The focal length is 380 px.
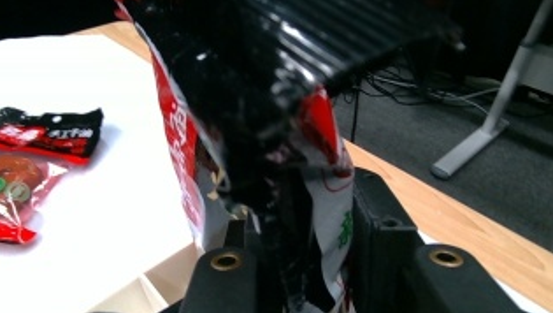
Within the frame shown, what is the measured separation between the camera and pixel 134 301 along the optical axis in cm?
20.2

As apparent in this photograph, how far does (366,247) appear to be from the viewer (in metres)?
0.08

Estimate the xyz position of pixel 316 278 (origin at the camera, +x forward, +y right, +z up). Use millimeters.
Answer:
(73, 8, -24)

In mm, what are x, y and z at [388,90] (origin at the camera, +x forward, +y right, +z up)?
(1825, 536, 313)

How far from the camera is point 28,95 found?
433mm

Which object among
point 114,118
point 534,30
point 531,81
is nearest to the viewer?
point 114,118

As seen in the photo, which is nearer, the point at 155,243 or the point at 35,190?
the point at 155,243

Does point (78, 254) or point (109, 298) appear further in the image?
point (78, 254)

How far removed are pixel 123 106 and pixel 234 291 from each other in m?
0.40

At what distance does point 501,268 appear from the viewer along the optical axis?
0.927ft

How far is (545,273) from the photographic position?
0.28m

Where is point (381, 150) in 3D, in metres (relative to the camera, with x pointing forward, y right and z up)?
(1.470, 0.407, 0.023)

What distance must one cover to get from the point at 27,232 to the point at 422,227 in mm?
301

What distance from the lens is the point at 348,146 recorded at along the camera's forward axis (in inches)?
15.64

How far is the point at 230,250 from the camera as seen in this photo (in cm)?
7.5

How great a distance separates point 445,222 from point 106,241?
0.890 ft

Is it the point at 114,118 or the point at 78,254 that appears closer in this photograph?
the point at 78,254

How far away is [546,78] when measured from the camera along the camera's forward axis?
1318 millimetres

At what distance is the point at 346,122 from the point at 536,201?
738mm

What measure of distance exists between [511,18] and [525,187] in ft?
2.61

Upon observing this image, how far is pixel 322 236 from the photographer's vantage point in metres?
0.07

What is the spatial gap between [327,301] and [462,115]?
1805mm

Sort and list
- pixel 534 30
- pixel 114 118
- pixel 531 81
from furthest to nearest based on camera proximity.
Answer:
1. pixel 531 81
2. pixel 534 30
3. pixel 114 118
